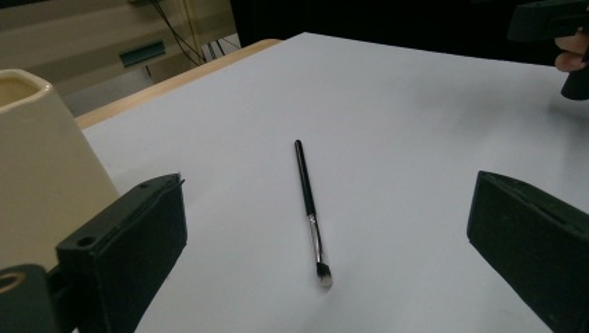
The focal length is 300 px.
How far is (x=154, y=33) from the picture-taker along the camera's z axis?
4.478 feet

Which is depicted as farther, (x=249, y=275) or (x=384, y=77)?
(x=384, y=77)

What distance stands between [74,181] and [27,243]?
0.043 meters

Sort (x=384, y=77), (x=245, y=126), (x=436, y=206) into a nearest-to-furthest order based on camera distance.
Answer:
(x=436, y=206)
(x=245, y=126)
(x=384, y=77)

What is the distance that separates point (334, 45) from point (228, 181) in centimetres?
37.2

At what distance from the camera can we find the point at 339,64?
0.454m

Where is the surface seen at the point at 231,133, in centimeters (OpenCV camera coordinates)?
(-6.8, -3.5, 32.3)

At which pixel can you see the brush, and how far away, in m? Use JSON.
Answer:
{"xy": [309, 201], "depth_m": 0.230}

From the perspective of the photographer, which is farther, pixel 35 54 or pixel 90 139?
pixel 35 54

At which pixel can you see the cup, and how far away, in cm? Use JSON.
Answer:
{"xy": [42, 160], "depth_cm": 16.6}

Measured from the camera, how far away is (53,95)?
0.543 ft

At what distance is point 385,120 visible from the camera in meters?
0.323

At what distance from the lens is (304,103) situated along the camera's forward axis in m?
0.364

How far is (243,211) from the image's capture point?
0.763 ft

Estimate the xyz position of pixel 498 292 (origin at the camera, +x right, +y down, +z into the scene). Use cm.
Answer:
(11.5, 7.1, 17.0)

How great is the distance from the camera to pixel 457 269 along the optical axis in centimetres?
18.2

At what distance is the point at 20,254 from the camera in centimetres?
17.4

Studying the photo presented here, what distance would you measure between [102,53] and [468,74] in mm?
1369

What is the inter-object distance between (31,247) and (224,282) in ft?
0.378
